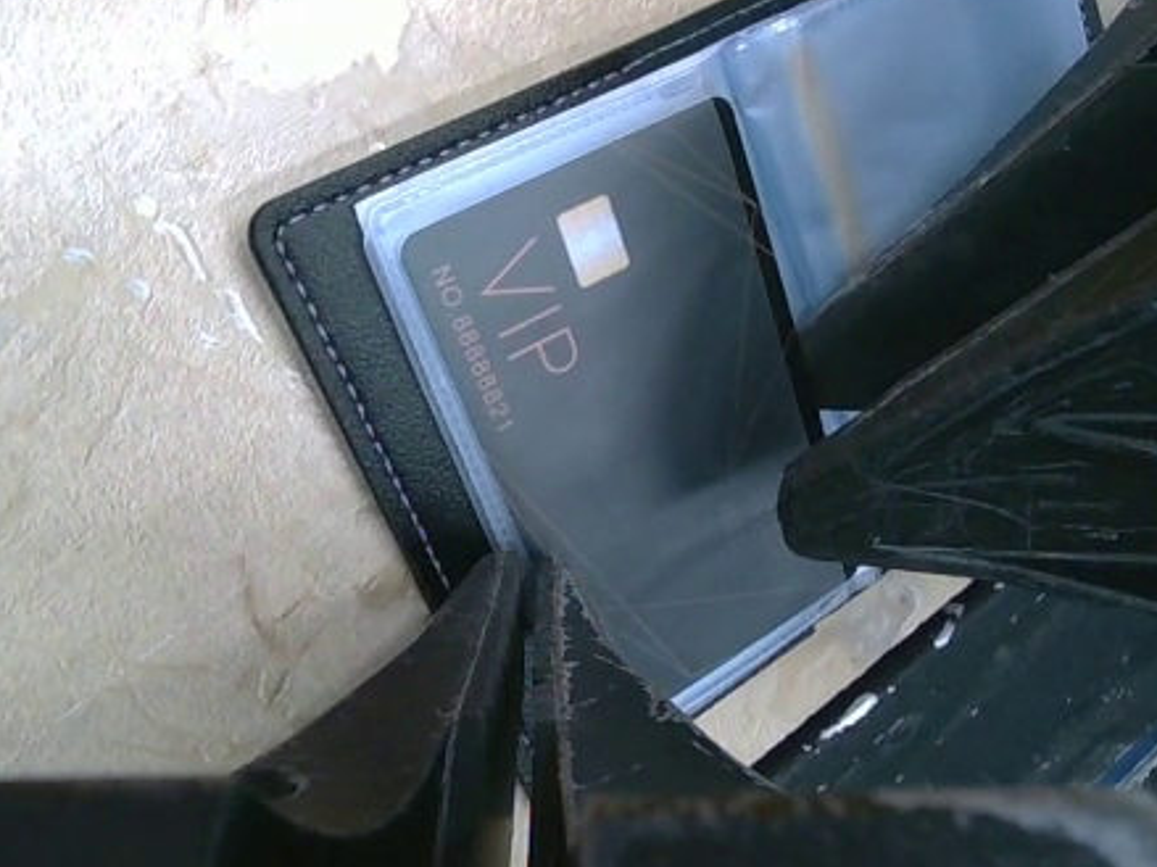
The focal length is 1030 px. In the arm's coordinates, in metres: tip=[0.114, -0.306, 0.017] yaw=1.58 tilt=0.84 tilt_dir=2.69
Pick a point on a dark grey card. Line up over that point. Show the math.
Dark grey card: pixel (599, 309)
Spot straight below the gripper: (512, 572)
Error right in the picture ≈ 0.012 m
Error up in the picture ≈ 0.039 m
Picture right, in the arm's axes = (cos(yaw), sin(yaw)) = (cos(1.58), sin(1.58)) = (-0.009, 1.000)
Picture up, in the arm's axes = (-sin(yaw), cos(yaw)) = (-1.000, -0.009)
Move = error right × picture right + error up × picture up = 0.012 × (-0.009, 1.000) + 0.039 × (-1.000, -0.009) = (-0.039, 0.012) m
New position = tip + move = (0.114, -0.306) + (-0.039, 0.012) = (0.075, -0.294) m
Distance to move = √((-0.039)² + 0.012²) = 0.041 m
Lined up before the move (within 0.02 m)? 0.041 ≥ 0.02, so no
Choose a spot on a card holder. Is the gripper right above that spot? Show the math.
Card holder: pixel (868, 72)
Spot straight below the gripper: (512, 572)
Error right in the picture ≈ 0.062 m
Error up in the picture ≈ 0.078 m
Picture right, in the arm's axes = (cos(yaw), sin(yaw)) = (cos(1.58), sin(1.58)) = (-0.009, 1.000)
Picture up, in the arm's axes = (-sin(yaw), cos(yaw)) = (-1.000, -0.009)
Move = error right × picture right + error up × picture up = 0.062 × (-0.009, 1.000) + 0.078 × (-1.000, -0.009) = (-0.079, 0.061) m
New position = tip + move = (0.114, -0.306) + (-0.079, 0.061) = (0.035, -0.245) m
Distance to move = √((-0.079)² + 0.061²) = 0.100 m
Lined up (within 0.02 m)? 0.100 ≥ 0.02, so no
